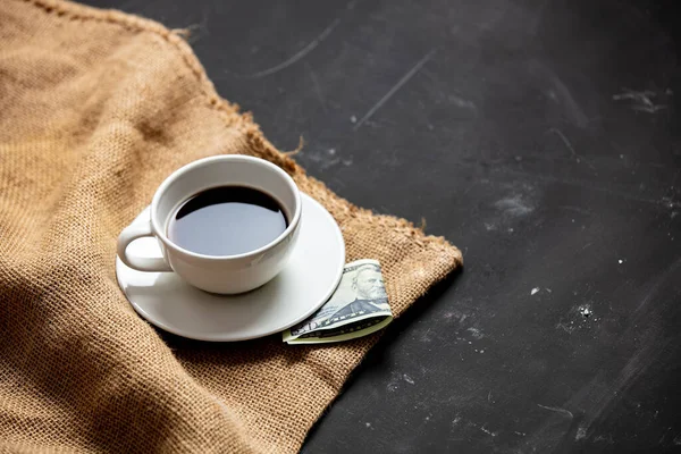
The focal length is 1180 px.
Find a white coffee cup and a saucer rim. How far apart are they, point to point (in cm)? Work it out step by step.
White coffee cup: at (213, 265), depth ≈ 72.1 cm
Saucer rim: at (258, 335), depth ≈ 74.5 cm
Difference in the image plane ≈ 5.2 cm
Depth difference = 74.5 − 72.1 = 2.4 cm
Total distance = √(difference in the image plane² + depth difference²) = √(5.2² + 2.4²) = 5.7 cm
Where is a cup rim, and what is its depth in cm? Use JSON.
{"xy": [211, 160], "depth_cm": 77.6}
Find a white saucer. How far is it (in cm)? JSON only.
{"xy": [250, 305], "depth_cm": 76.0}
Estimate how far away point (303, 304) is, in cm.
76.1
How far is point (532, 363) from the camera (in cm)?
76.3
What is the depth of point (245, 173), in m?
0.786
